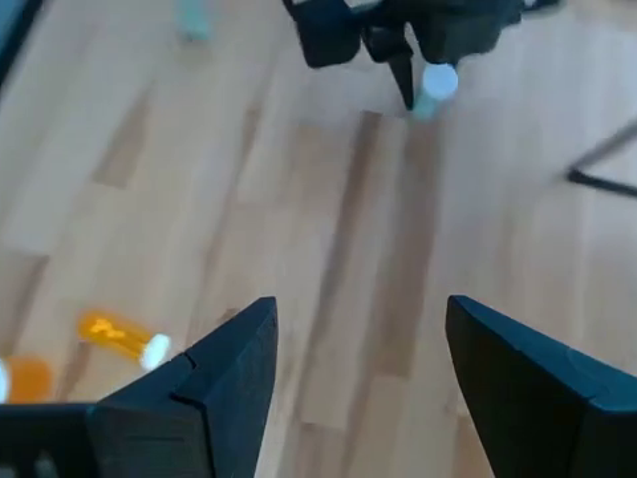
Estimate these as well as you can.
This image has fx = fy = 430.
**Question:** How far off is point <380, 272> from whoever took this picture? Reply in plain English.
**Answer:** The depth is 36.4 centimeters.

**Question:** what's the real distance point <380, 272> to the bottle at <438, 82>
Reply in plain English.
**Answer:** Looks like 16.0 centimeters.

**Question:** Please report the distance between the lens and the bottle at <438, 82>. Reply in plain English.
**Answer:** Maybe 33.8 centimeters.

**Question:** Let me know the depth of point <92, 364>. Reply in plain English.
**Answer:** 33.2 centimeters or so.

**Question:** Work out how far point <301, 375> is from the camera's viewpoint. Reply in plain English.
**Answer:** Close to 34.0 centimeters.

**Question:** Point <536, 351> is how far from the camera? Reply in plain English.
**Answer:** The camera is 7.3 centimeters from point <536, 351>.

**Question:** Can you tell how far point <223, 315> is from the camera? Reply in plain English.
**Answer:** Point <223, 315> sits about 34.8 centimeters away.

